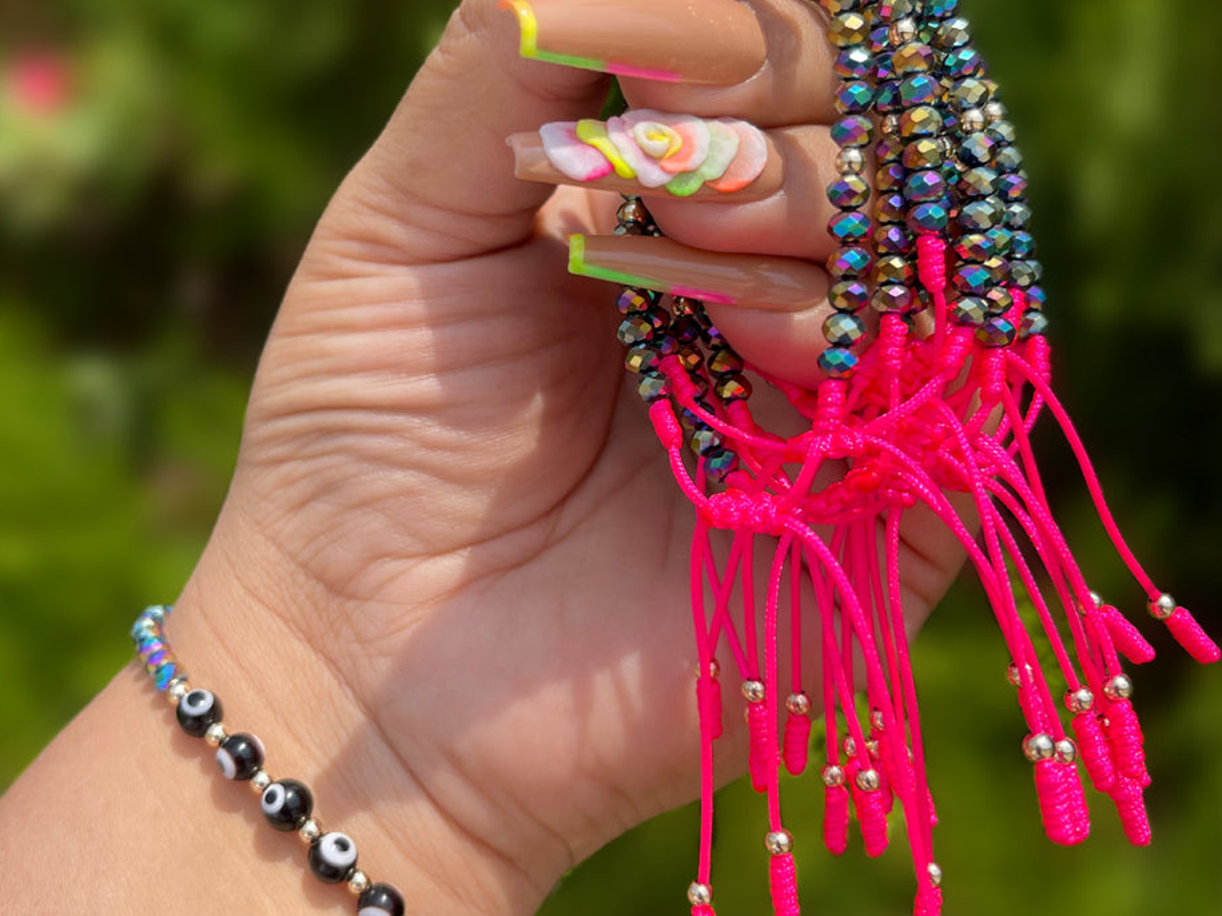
What distance is there between the stack of bracelets at (888,419) and the long acrylic nail at (653,155)?
A: 4.3cm
B: 2.5cm
A
Which is further off, the beaded bracelet at (319,843) or the long acrylic nail at (653,155)?
A: the beaded bracelet
B: the long acrylic nail
A
How long does the long acrylic nail at (653,155) measure from end to end?
A: 5.0cm
B: 3.1cm
B
Estimate depth: the stack of bracelets at (888,419).
A: 14.8cm
B: 23.0cm
C: 9.6cm
B
